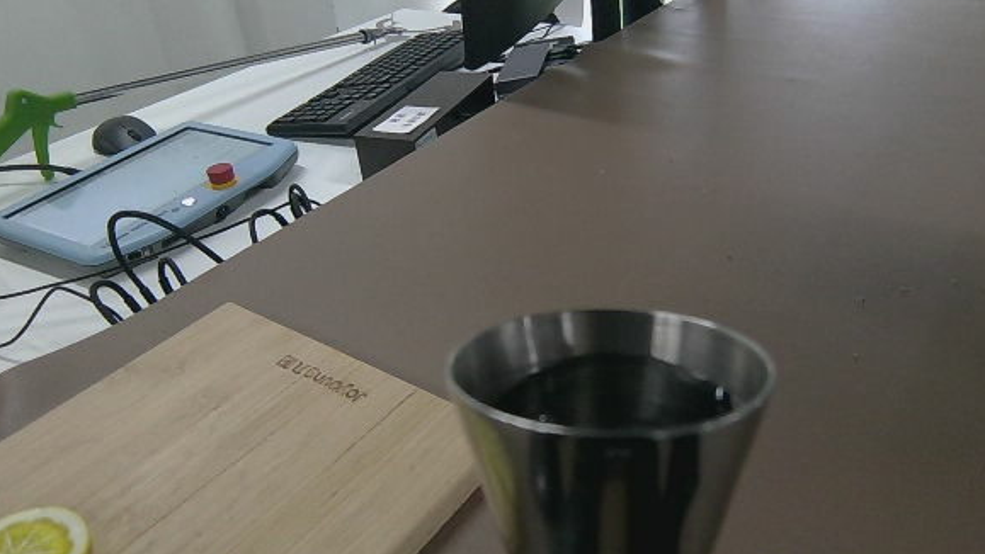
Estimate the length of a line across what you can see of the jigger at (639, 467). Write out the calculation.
Real span ≈ 3.6 cm
Edges: (478, 467), (740, 467)
Span in the image = 740 − 478 = 262 px
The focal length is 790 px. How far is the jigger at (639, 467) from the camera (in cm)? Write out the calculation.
Distance = focal length × real span ÷ span in the image = 790 × 3.6 ÷ 262 = 10.9 cm
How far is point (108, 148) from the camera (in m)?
1.081
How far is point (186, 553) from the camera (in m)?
0.359
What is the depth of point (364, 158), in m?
0.928
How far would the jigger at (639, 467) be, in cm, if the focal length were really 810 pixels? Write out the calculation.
Distance = focal length × real span ÷ span in the image = 810 × 3.6 ÷ 262 = 11.1 cm
